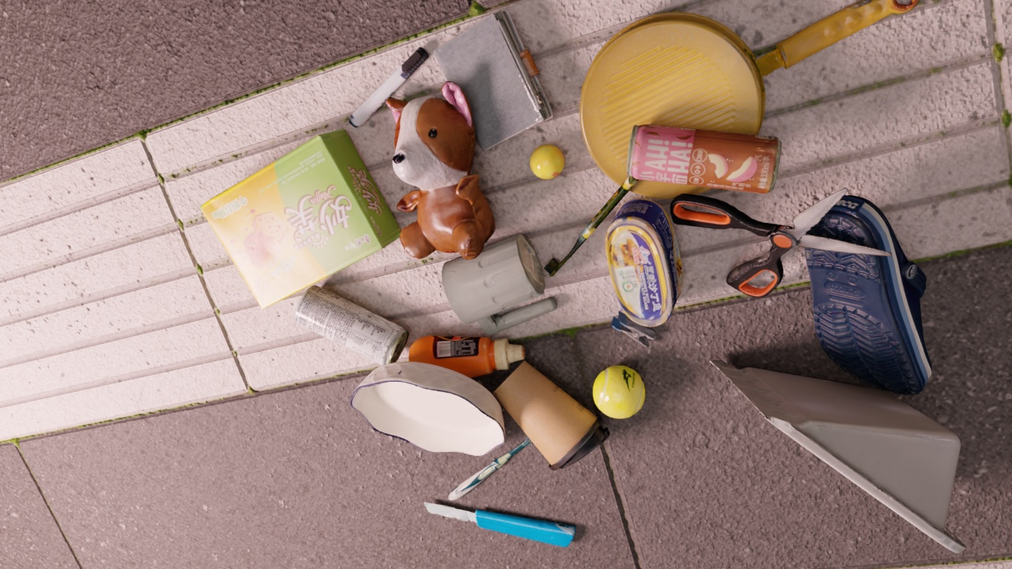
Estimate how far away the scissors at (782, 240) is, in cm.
76.0
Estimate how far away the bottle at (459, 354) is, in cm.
94.6
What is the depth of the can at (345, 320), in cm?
97.3
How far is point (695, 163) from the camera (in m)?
0.716
